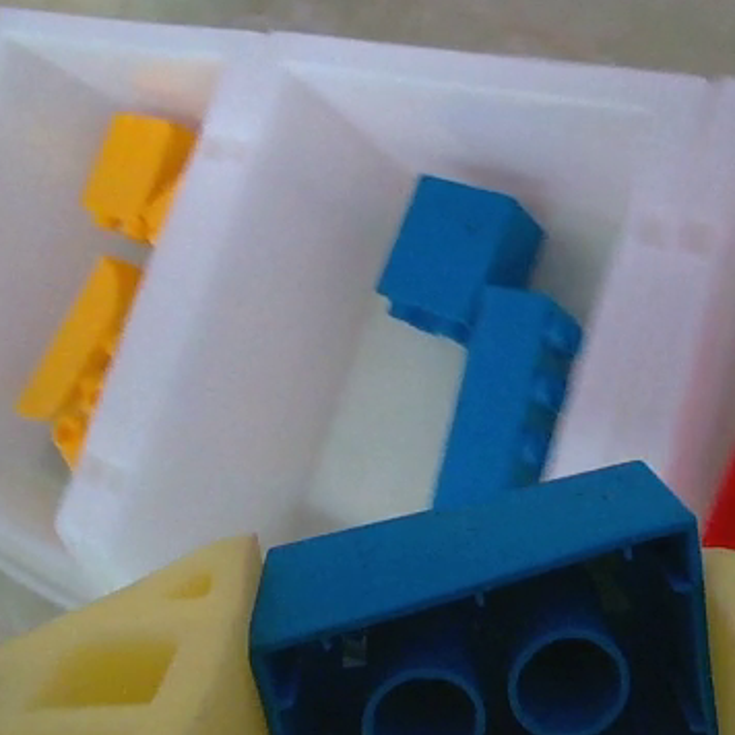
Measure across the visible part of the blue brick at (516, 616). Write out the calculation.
Actual size ≈ 4.3 cm
Endpoints: (254, 616), (705, 616)
Size in pixels = 705 - 254 = 451 px
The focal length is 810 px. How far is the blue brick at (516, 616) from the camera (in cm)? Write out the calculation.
Distance from the camera = focal length · actual size / size in pixels = 810 · 4.3 / 451 = 7.7 cm
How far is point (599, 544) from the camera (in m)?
0.078
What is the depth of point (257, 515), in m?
0.244
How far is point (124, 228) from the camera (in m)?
0.291
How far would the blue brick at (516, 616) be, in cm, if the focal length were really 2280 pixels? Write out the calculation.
Distance from the camera = focal length · actual size / size in pixels = 2280 · 4.3 / 451 = 21.7 cm
